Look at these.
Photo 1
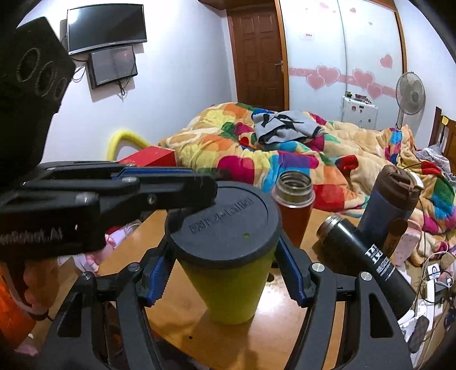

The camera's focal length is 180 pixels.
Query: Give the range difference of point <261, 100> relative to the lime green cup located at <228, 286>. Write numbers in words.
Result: two hundred forty-one centimetres
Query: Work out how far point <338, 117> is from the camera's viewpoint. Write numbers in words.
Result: one hundred sixty-two centimetres
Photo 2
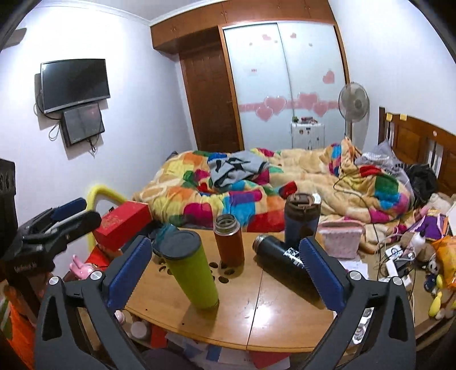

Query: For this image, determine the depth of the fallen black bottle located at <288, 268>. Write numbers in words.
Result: thirty-two centimetres
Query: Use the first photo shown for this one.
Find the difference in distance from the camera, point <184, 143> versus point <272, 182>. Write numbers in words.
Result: fourteen centimetres
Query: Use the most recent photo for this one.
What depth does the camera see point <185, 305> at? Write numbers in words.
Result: thirty-two centimetres
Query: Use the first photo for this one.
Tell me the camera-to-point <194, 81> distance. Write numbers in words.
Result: one hundred seventy-eight centimetres
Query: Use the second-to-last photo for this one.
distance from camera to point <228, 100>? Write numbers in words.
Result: two hundred sixty-two centimetres
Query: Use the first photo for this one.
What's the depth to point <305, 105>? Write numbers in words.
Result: one hundred seventy-seven centimetres
